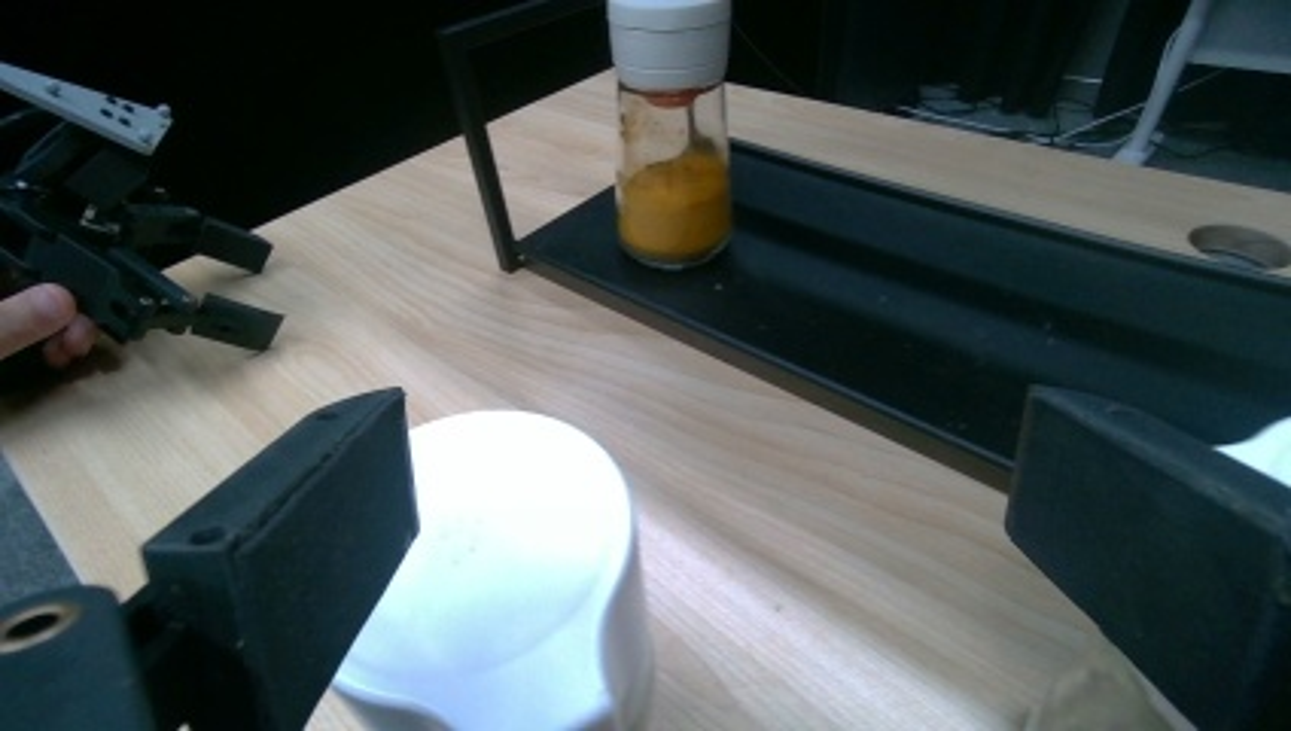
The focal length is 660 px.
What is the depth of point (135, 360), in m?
0.371
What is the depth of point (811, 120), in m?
0.560
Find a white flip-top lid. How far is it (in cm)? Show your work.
Location: (671, 35)
Endpoints: (613, 45), (726, 45)
Size in pixels = 726 - 613 = 113 px
Actual size: about 5.2 cm
Distance from the camera = focal length * actual size / size in pixels = 660 * 5.2 / 113 = 30.4 cm
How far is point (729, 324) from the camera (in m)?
0.337
